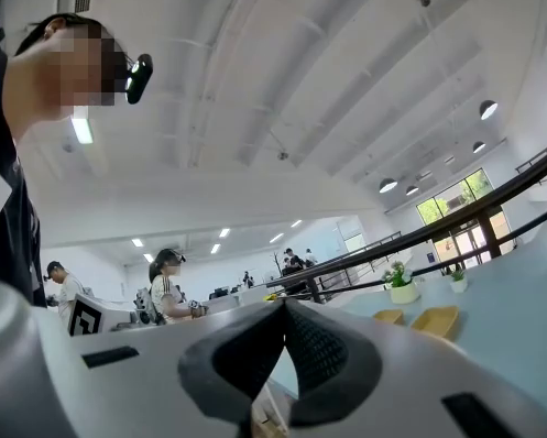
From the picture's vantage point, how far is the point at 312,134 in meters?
3.504

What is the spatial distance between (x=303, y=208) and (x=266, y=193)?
95.5 cm

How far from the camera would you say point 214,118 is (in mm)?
2379

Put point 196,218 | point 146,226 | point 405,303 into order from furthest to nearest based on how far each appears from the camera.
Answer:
point 196,218 > point 146,226 > point 405,303

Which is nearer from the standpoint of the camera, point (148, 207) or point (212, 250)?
point (148, 207)

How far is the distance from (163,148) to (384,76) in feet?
13.735

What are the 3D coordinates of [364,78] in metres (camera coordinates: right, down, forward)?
(1.712, -2.721, 2.336)

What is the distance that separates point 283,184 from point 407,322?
3.703 meters

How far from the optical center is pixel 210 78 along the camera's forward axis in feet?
5.223

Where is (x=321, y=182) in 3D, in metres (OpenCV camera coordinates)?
(1.394, -1.071, 4.604)

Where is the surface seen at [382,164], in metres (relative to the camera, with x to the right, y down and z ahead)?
(3.457, -1.750, 4.515)

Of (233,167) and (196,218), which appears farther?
(233,167)

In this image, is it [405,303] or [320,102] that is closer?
[405,303]

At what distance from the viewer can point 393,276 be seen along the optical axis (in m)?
0.603

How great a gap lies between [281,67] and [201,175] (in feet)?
7.572

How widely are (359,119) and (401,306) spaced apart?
4097mm

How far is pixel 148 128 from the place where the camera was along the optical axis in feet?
6.543

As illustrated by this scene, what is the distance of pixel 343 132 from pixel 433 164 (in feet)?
12.286

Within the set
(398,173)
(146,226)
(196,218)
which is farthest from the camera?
(398,173)

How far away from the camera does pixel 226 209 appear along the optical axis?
300.2 cm

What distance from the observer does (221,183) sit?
3.174m

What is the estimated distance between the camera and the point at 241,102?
2.321 meters

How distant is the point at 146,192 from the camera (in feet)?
7.978
